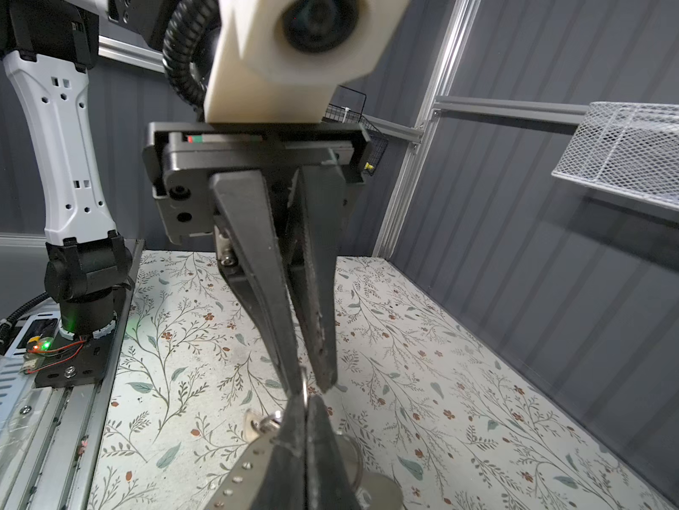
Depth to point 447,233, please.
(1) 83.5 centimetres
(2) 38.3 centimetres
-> 1
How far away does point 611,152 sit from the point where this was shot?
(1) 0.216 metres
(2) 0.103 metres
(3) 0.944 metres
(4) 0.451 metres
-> 4
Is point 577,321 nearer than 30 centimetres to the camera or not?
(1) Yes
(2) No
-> 2
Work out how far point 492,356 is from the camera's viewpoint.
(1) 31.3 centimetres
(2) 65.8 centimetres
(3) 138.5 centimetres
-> 2
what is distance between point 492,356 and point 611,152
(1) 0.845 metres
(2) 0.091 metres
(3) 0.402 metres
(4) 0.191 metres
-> 3
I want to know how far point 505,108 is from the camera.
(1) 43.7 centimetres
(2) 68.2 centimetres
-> 2
